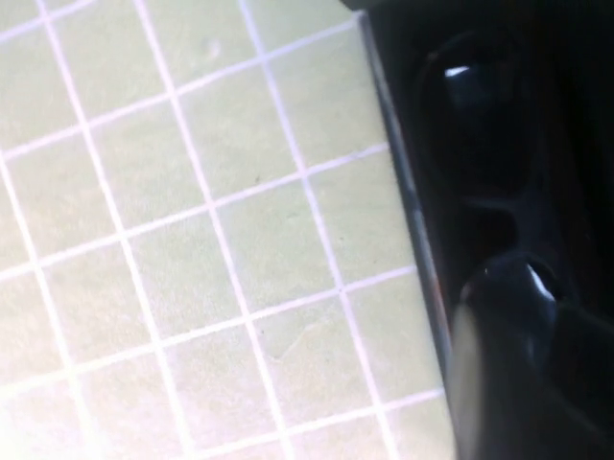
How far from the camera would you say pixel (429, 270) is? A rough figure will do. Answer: Around 22 cm
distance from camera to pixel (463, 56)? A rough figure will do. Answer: Around 21 cm
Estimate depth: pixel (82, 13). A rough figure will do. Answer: Around 24 cm
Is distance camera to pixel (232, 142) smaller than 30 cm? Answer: Yes
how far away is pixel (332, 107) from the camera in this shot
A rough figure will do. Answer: Around 23 cm
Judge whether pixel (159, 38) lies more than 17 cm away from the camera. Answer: Yes
